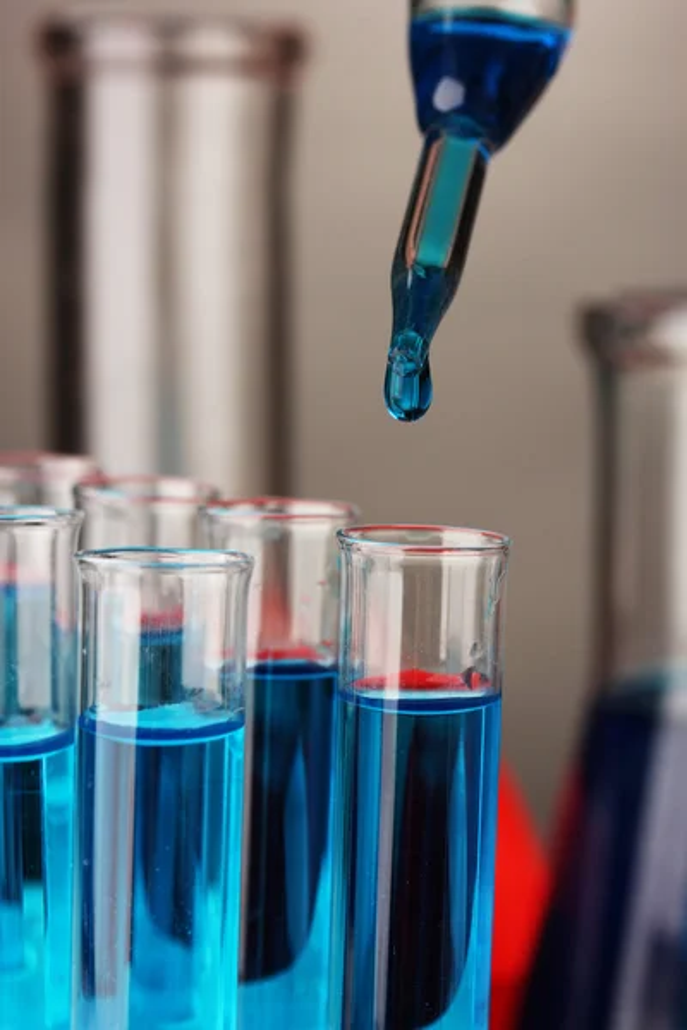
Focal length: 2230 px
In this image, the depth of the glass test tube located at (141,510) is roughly 272 millimeters.
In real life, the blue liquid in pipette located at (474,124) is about 47 millimeters long.
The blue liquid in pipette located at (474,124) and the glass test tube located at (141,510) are 62 millimeters apart.
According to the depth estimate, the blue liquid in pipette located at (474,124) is 251 millimeters from the camera.
